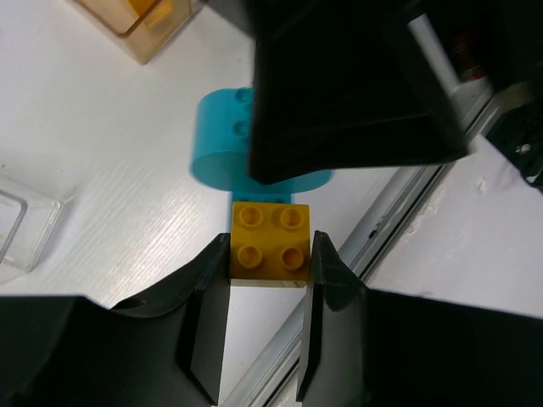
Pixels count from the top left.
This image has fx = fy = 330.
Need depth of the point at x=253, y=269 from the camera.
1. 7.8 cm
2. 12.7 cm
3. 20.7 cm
2
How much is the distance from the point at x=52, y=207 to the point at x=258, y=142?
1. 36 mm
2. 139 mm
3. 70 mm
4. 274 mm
4
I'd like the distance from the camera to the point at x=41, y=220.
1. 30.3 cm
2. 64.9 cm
1
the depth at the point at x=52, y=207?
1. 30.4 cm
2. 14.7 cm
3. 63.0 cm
1
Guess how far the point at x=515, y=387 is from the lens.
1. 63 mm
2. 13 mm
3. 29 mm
3
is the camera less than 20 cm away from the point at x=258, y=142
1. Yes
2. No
1
